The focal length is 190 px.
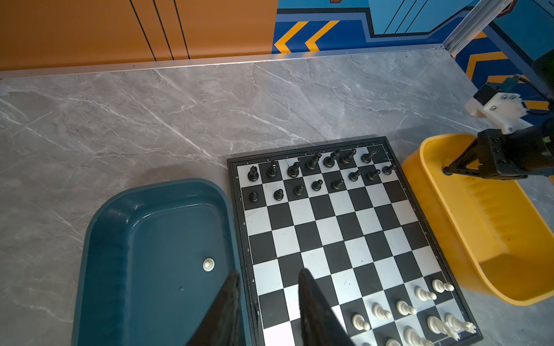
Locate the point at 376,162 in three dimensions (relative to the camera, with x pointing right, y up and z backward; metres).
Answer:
(0.201, 0.012, -0.365)

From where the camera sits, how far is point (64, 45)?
1.243 feet

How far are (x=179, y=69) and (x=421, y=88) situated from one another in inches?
23.21

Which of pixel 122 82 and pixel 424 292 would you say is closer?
pixel 424 292

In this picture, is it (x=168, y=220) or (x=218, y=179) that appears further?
(x=218, y=179)

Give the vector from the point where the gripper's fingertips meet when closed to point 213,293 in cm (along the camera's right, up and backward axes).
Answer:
(-7.7, -10.8, -17.3)

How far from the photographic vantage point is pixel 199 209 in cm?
30.6

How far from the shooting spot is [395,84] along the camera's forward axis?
490mm

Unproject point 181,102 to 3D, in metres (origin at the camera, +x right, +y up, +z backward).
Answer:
(-0.175, 0.124, -0.386)

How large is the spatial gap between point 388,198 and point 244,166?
0.834ft

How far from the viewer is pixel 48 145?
32.1cm

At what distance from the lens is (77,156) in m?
0.320

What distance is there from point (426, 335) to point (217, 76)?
0.543m

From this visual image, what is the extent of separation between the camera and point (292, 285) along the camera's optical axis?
0.267 metres

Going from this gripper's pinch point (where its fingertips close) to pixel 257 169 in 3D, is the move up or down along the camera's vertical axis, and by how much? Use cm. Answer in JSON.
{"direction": "up", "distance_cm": 5.1}

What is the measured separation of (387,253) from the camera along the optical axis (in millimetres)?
301

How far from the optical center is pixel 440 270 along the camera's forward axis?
0.302 metres

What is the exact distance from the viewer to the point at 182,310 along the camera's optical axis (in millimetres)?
255

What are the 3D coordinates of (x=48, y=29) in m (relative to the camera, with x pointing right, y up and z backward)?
(-0.402, 0.237, -0.350)

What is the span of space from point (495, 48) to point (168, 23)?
84.4cm

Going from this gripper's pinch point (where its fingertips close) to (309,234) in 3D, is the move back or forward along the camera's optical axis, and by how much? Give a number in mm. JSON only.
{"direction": "forward", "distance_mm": 203}

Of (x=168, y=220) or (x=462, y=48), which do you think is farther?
(x=462, y=48)

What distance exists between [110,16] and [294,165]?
42.4cm

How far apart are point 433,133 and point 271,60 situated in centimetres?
40.4

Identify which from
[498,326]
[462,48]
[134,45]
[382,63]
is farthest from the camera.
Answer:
[462,48]

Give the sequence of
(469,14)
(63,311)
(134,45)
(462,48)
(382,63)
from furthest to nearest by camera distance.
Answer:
(462,48) → (469,14) → (382,63) → (134,45) → (63,311)

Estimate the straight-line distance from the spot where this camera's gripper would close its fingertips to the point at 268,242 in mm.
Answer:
198
